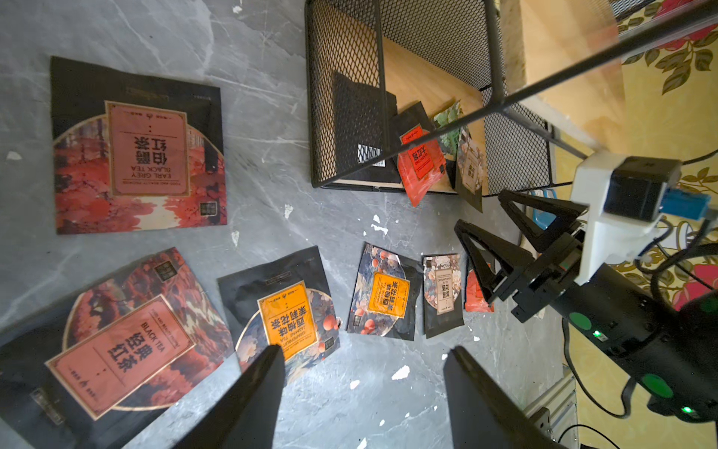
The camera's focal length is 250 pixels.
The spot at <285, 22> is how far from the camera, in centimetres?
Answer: 21.6cm
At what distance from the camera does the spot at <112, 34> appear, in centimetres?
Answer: 14.7cm
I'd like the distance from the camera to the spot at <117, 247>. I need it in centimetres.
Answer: 14.3cm
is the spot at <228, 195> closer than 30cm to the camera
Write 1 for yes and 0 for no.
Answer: 1
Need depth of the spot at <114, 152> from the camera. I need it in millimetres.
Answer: 144mm
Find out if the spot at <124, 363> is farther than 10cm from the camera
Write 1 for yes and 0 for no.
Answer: 1
